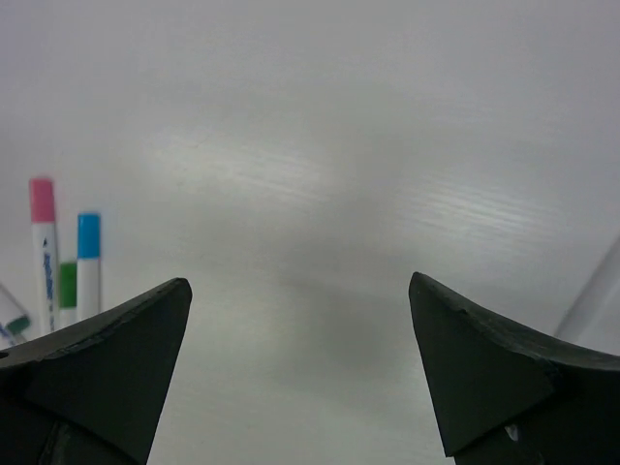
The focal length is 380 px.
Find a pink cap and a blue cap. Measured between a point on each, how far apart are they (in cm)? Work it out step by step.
Pink cap: pixel (42, 186), depth ≈ 25.5 cm
Blue cap: pixel (89, 222), depth ≈ 25.2 cm
Difference in the image plane ≈ 4.2 cm
Depth difference = 25.5 - 25.2 = 0.3 cm
Straight-line distance = √(difference in the image plane² + depth difference²) = √(4.2² + 0.3²) = 4.2 cm
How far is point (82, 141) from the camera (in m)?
0.25
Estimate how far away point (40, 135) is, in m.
0.26
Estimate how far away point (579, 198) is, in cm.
21.3
